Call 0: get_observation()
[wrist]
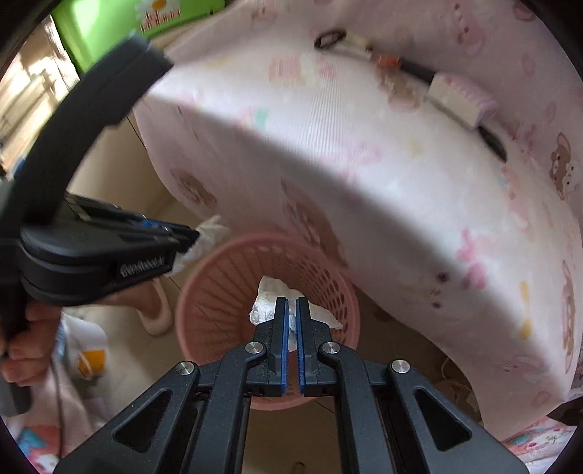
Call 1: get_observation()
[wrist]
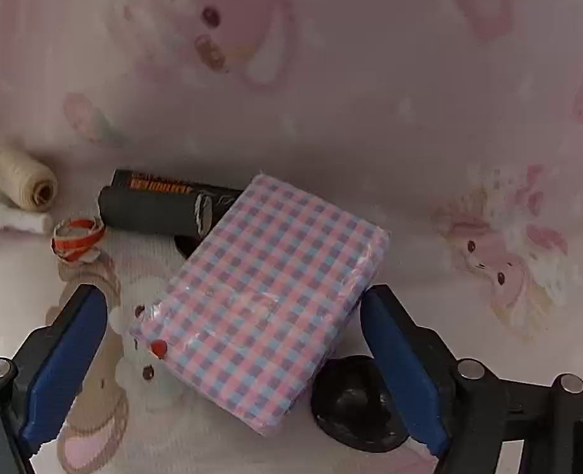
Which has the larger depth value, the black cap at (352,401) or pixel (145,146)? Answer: pixel (145,146)
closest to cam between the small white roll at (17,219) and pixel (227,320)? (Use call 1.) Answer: pixel (227,320)
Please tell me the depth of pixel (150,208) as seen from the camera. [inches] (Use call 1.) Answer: 6
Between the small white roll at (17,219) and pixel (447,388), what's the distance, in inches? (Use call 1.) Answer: 7
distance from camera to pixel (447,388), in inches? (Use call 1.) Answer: 3
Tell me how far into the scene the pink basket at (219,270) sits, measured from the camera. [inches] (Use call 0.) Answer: 13
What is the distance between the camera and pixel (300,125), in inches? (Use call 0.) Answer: 4
